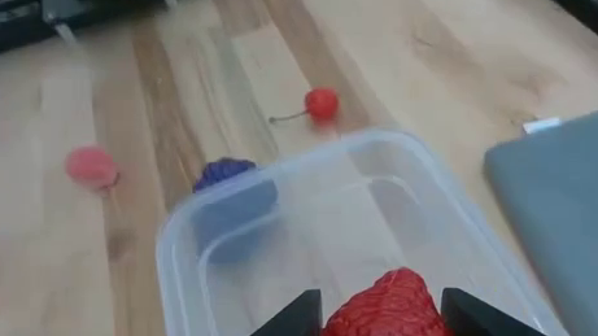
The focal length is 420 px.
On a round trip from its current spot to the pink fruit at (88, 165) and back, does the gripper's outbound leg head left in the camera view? yes
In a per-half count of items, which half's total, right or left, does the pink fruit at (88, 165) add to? left
